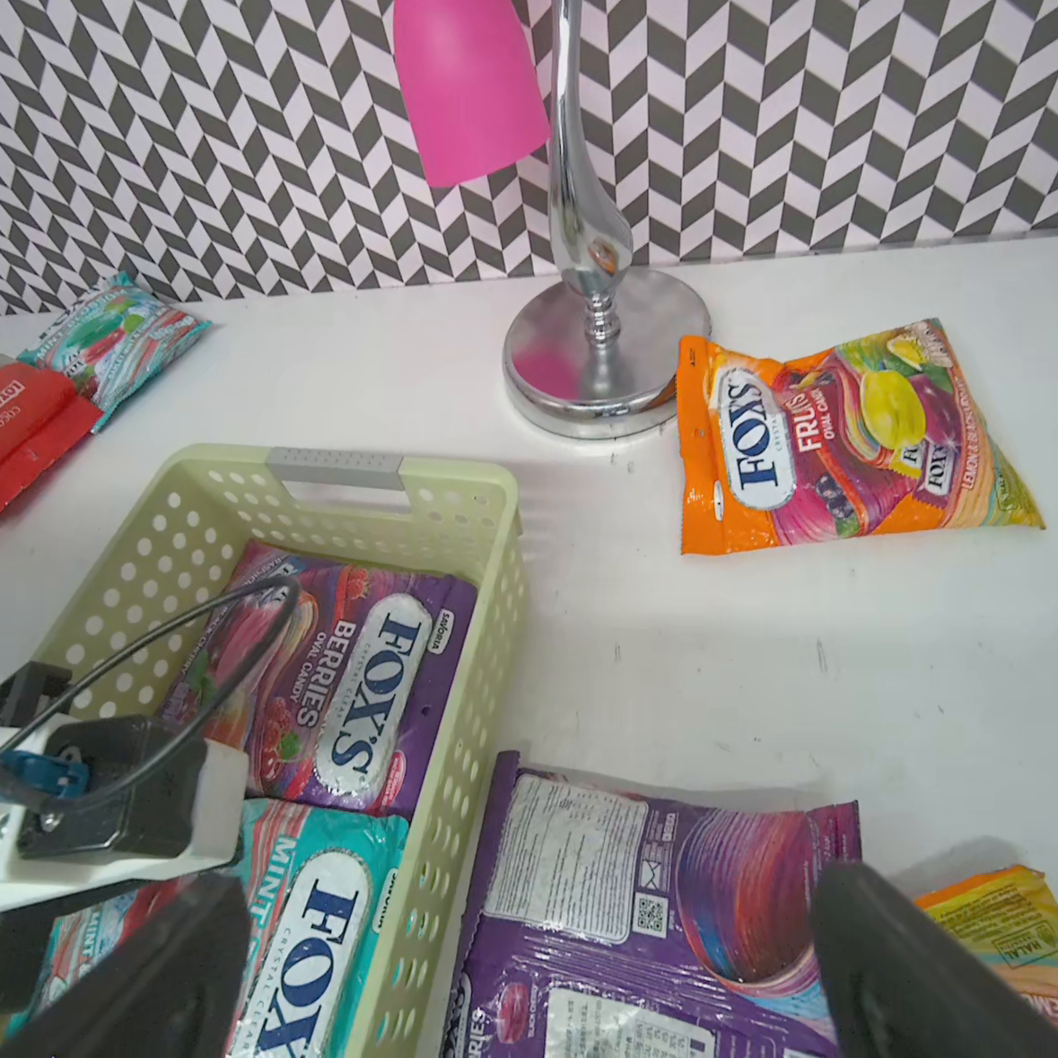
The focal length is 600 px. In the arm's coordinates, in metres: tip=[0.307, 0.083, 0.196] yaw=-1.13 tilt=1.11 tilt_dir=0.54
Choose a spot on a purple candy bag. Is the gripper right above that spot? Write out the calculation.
Purple candy bag: pixel (636, 939)
Spot straight below the gripper: (591, 971)
Error right in the picture ≈ 0.018 m
Error up in the picture ≈ 0.009 m
Picture right, in the arm's axes = (cos(yaw), sin(yaw)) = (cos(-1.13), sin(-1.13)) = (0.427, -0.904)
Picture up, in the arm's axes = (-sin(yaw), cos(yaw)) = (0.904, 0.427)
Move = error right * picture right + error up * picture up = 0.018 * (0.427, -0.904) + 0.009 * (0.904, 0.427) = (0.016, -0.012) m
Target = tip + move = (0.307, 0.083) + (0.016, -0.012) = (0.323, 0.071) m
Length of the move = sqrt(0.016^2 + (-0.012)^2) = 0.02000 m
Lined up (within 0.02 m)? 0.02000 >= 0.02, so no
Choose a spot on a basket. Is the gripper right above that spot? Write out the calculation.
Basket: pixel (361, 506)
Spot straight below the gripper: (591, 971)
Error right in the picture ≈ -0.107 m
Error up in the picture ≈ 0.198 m
Picture right, in the arm's axes = (cos(yaw), sin(yaw)) = (cos(-1.13), sin(-1.13)) = (0.427, -0.904)
Picture up, in the arm's axes = (-sin(yaw), cos(yaw)) = (0.904, 0.427)
Move = error right * picture right + error up * picture up = -0.107 * (0.427, -0.904) + 0.198 * (0.904, 0.427) = (0.133, 0.181) m
Target = tip + move = (0.307, 0.083) + (0.133, 0.181) = (0.440, 0.264) m
Length of the move = sqrt(0.133^2 + 0.181^2) = 0.225 m
Lined up (within 0.02 m)? 0.225 >= 0.02, so no
